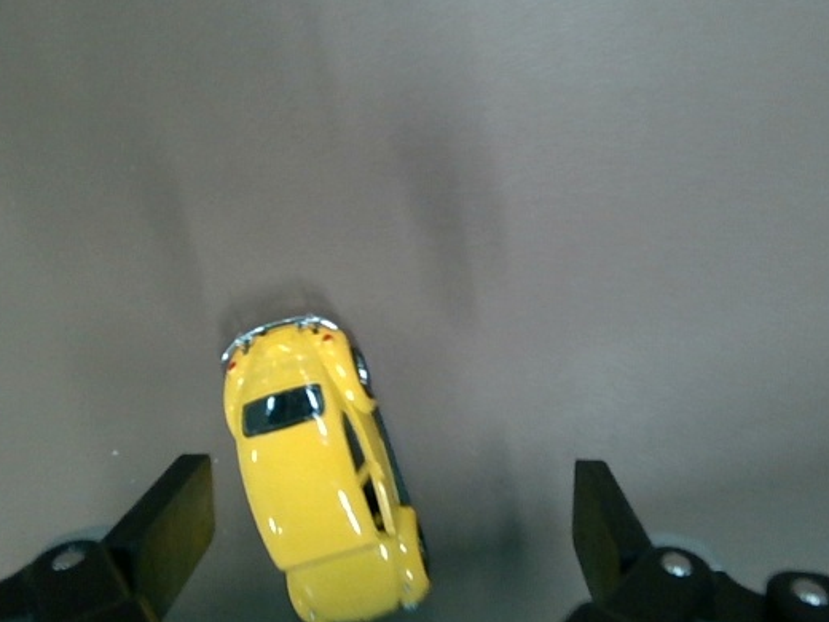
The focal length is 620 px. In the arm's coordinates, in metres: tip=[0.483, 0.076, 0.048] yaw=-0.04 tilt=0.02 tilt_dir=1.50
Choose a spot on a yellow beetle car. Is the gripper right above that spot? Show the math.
Yellow beetle car: at (321, 476)
Where the gripper would land: (407, 401)
Error right in the picture: about -0.026 m
Error up in the picture: about -0.012 m
Picture right, in the arm's axes = (cos(yaw), sin(yaw)) = (cos(-0.04), sin(-0.04)) = (0.999, -0.040)
Picture up, in the arm's axes = (-sin(yaw), cos(yaw)) = (0.040, 0.999)
Move = error right * picture right + error up * picture up = -0.026 * (0.999, -0.040) + (-0.012) * (0.040, 0.999) = (-0.026, -0.011) m
New position = tip + move = (0.483, 0.076) + (-0.026, -0.011) = (0.457, 0.065) m
Length of the move = sqrt((-0.026)^2 + (-0.011)^2) = 0.028 m
Lined up (within 0.02 m)? 0.028 >= 0.02, so no
